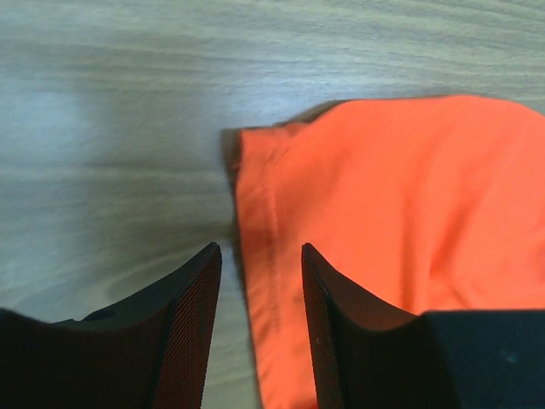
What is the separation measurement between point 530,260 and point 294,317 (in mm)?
210

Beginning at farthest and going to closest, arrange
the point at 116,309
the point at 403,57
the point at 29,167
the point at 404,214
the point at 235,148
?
the point at 404,214, the point at 403,57, the point at 235,148, the point at 29,167, the point at 116,309

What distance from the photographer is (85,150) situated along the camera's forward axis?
13.1 centimetres

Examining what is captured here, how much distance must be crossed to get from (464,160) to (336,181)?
0.309 feet

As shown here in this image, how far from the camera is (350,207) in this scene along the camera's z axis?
0.186 meters

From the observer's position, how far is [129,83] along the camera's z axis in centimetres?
13.1

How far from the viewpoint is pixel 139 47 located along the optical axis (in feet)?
0.423

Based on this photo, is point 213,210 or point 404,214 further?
point 404,214

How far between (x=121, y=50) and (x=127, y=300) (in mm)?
94

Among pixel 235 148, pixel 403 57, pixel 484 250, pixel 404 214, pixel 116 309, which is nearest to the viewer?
pixel 116 309

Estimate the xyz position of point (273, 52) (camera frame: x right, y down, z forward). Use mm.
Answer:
(0, -66, 149)

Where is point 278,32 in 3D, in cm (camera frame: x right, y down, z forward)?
(0.3, -7.4, 14.7)

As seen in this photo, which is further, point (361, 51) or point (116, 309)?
point (361, 51)

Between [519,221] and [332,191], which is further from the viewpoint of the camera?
[519,221]

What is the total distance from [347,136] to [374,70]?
36mm

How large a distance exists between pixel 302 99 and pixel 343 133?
0.028m

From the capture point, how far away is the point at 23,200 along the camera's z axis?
5.01 inches

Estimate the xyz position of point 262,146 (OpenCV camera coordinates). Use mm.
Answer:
(-4, -26, 154)

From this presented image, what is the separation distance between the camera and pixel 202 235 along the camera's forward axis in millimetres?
159

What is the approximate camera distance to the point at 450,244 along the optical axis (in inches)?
8.79

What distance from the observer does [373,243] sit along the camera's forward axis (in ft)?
0.653

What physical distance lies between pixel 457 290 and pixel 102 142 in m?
0.238

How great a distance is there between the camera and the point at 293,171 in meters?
0.166
